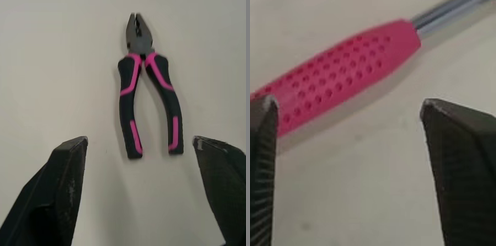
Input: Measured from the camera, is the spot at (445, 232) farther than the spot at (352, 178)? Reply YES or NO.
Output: NO
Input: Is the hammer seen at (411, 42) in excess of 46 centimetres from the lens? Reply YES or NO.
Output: NO
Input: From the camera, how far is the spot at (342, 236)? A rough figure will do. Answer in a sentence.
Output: Measured from the camera, the spot at (342, 236) is 19 centimetres away.
